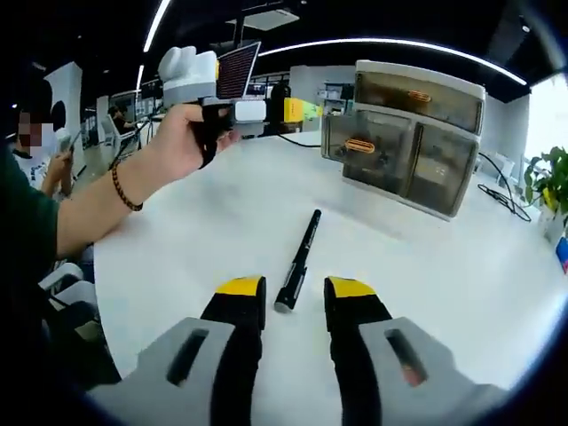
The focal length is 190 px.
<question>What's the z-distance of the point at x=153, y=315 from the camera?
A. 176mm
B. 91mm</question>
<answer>B. 91mm</answer>
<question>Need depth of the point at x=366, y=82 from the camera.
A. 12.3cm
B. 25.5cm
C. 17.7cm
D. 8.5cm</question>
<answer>B. 25.5cm</answer>
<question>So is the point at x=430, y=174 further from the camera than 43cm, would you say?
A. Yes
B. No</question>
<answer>B. No</answer>
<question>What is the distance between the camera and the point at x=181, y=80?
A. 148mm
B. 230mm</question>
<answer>A. 148mm</answer>
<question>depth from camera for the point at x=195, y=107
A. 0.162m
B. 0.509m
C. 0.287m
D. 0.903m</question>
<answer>A. 0.162m</answer>
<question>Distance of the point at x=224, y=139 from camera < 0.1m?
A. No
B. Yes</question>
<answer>A. No</answer>
